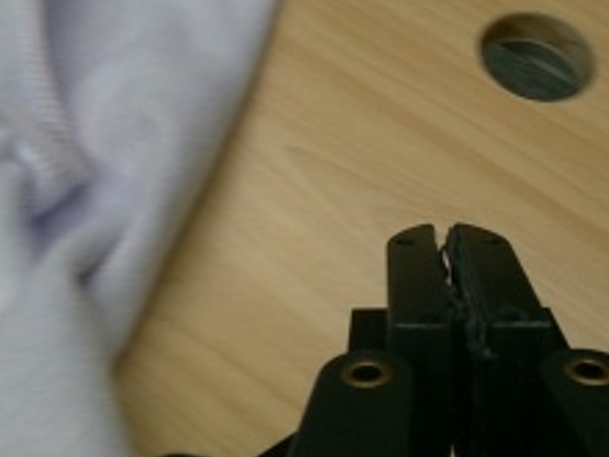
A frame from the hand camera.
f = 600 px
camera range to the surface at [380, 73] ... 24 centimetres
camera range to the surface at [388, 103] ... 23 centimetres
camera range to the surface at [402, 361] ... 7 centimetres
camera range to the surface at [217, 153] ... 22 centimetres
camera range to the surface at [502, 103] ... 23 centimetres
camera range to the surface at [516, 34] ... 25 centimetres
